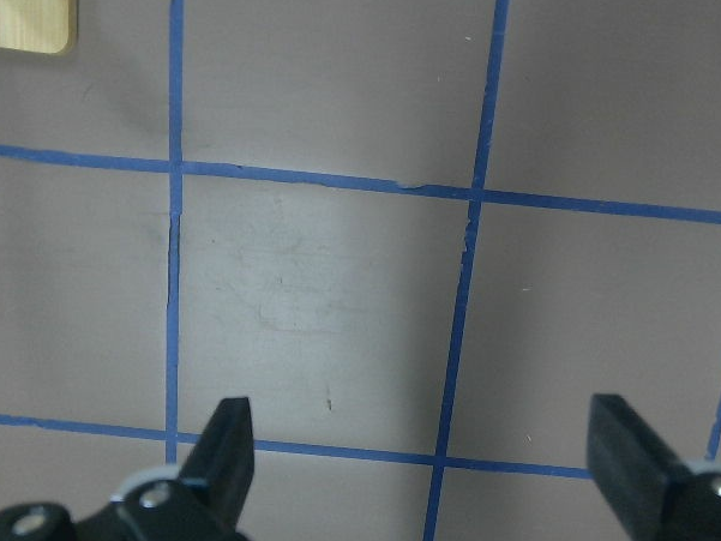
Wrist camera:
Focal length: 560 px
Given the spot at pixel x=636, y=504 and the spot at pixel x=461, y=121, return the one farther from the camera. Reply in plain English.
Answer: That would be the spot at pixel x=461, y=121.
How far into the scene is the spot at pixel x=138, y=428, counting from the camera? Give it in centimetres. Reply in plain English.
Answer: Close to 50.1 cm.
Work out how far the spot at pixel x=636, y=504 is from the spot at pixel x=511, y=226. Give it in centimetres. Reply in plain English.
Answer: Looks like 34.9 cm.
